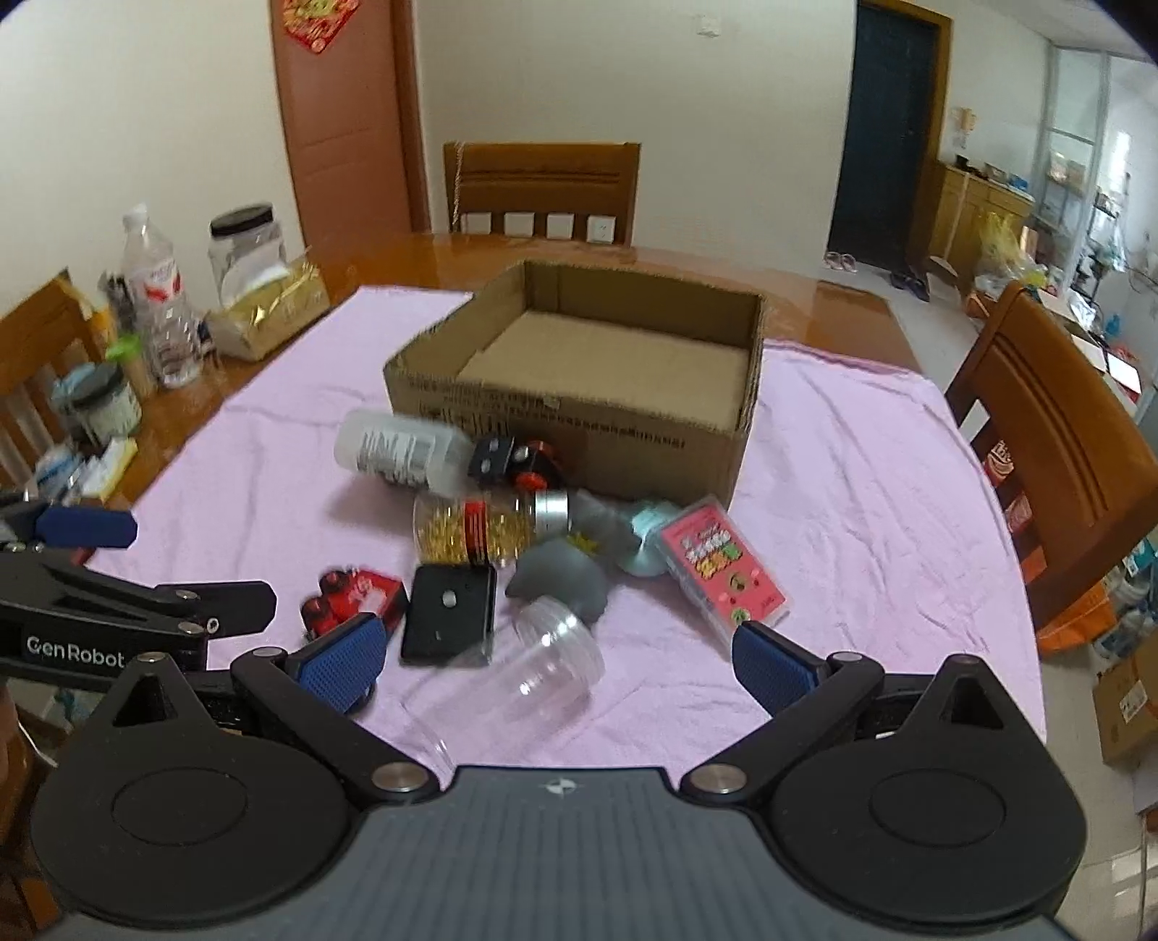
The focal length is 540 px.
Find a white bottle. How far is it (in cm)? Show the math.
Position in the image: (399, 449)
Opposite edges: (397, 484), (415, 417)
Span in the image = √((415 - 397)² + (484 - 417)²) = 69 px
Physical span ≈ 4.4 cm
Depth = focal length × physical span / span in the image = 540 × 4.4 / 69 = 34.4 cm
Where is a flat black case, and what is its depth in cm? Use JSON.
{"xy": [449, 612], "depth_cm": 29.7}
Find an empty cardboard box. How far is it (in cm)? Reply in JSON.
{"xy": [580, 434], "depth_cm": 33.7}
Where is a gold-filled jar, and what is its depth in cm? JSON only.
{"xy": [485, 533], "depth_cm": 30.6}
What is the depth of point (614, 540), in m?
0.283
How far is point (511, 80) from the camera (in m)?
1.698
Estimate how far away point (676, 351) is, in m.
0.492
